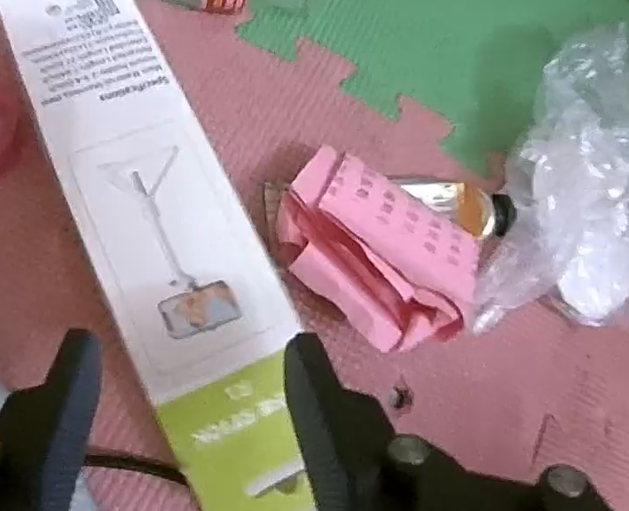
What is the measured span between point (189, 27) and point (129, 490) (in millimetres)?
204

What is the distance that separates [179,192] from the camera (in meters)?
0.17

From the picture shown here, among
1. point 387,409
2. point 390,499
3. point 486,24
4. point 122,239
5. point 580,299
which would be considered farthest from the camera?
point 486,24

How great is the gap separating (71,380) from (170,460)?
3.88 inches

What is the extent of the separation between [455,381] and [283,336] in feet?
0.33

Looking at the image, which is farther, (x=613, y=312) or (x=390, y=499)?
(x=613, y=312)

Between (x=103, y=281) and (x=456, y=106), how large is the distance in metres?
0.21

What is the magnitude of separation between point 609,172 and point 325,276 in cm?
15.8

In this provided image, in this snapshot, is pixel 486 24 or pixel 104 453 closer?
pixel 104 453

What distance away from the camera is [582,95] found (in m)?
0.25

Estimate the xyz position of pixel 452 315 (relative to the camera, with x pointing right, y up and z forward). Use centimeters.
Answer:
(4.8, -2.1, 18.4)

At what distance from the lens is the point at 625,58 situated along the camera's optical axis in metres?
0.27

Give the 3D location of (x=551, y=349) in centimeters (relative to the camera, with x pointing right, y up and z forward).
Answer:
(12.0, -4.8, 25.1)

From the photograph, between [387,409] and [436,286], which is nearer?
[436,286]

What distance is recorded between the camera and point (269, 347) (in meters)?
0.16

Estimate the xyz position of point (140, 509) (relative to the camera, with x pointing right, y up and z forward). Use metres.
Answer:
(-0.056, -0.091, 0.170)

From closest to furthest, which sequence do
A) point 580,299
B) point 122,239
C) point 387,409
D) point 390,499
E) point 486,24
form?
point 390,499 < point 122,239 < point 387,409 < point 580,299 < point 486,24

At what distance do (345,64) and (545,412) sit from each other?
196 millimetres

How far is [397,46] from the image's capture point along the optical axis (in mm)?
278

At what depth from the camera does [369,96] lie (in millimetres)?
259

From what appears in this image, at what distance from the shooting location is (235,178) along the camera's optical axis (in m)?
0.22

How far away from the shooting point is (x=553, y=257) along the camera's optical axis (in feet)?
0.74

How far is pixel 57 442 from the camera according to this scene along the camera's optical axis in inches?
3.12
